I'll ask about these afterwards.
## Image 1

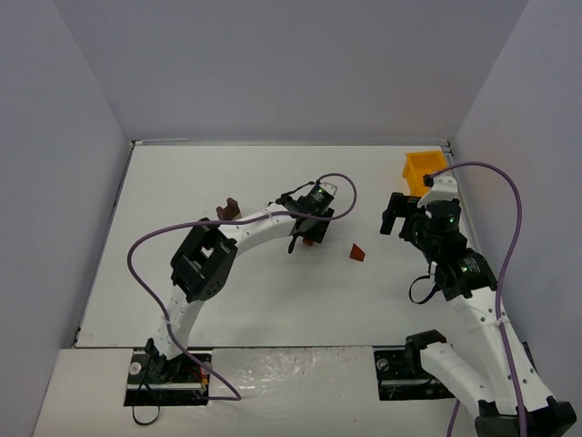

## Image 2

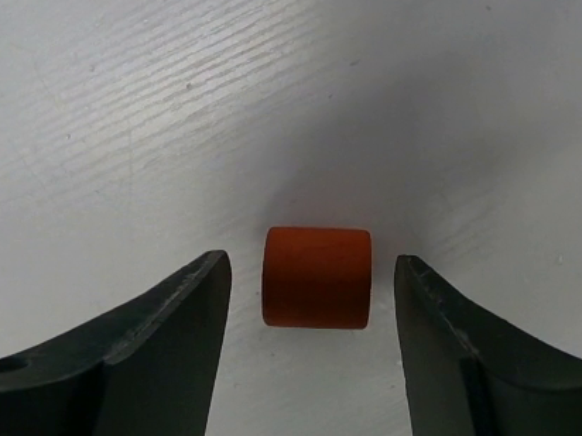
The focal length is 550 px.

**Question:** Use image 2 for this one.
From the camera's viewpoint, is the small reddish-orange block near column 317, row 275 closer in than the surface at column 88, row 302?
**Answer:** yes

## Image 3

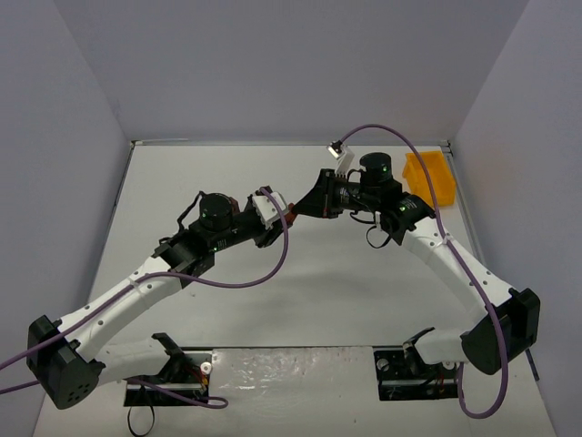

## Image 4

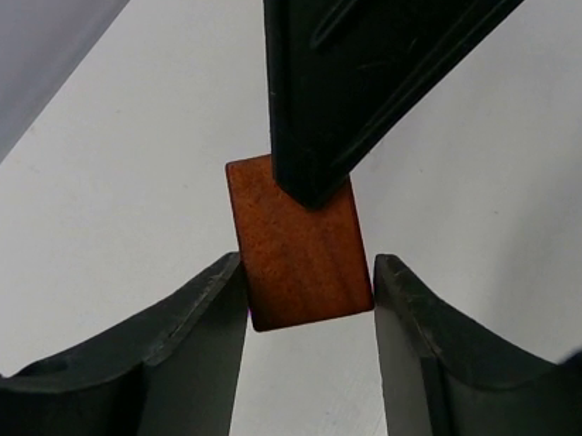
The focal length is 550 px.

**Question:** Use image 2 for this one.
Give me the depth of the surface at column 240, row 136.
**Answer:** approximately 0.165m

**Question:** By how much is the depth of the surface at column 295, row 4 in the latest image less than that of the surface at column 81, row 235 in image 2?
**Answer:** 0.064m

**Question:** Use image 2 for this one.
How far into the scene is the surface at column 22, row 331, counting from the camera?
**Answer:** approximately 0.191m

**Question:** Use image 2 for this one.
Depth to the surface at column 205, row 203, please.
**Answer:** approximately 0.173m

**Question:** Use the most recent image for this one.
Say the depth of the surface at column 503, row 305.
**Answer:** approximately 0.384m

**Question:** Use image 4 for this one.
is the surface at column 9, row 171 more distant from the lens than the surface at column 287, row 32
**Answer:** yes

